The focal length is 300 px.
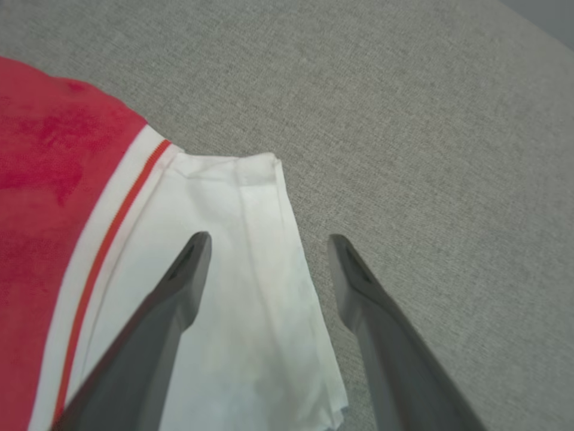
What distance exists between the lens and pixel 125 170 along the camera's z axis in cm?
11.9

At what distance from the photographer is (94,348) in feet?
0.36

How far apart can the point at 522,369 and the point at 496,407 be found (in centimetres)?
2.4

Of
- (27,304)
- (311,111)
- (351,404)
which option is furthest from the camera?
(311,111)

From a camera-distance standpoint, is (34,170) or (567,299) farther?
(567,299)

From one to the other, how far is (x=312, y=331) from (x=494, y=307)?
9.8 cm

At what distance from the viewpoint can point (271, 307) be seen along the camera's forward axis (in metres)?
0.13

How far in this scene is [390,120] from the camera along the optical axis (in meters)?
0.16

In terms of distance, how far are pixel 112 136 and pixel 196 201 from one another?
4.6cm

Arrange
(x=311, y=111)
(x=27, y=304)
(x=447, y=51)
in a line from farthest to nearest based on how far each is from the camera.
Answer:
(x=447, y=51) > (x=311, y=111) > (x=27, y=304)

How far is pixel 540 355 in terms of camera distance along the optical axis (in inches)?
6.23

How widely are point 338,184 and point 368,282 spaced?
0.07 meters

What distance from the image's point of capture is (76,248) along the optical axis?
0.11m

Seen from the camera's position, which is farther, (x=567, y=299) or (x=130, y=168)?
(x=567, y=299)

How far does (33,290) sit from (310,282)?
0.12 m

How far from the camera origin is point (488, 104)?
0.18 m

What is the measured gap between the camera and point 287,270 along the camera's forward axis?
132 mm

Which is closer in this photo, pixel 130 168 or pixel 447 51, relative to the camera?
pixel 130 168

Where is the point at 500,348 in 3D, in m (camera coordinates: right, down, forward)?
(0.107, 0.066, 0.153)

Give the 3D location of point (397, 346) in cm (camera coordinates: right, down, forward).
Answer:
(2.5, 2.9, 6.8)

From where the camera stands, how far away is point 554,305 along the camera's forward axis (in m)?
0.17

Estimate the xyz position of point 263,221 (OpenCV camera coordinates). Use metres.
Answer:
(-0.011, 0.003, 0.133)

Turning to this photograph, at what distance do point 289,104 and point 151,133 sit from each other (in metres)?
0.07
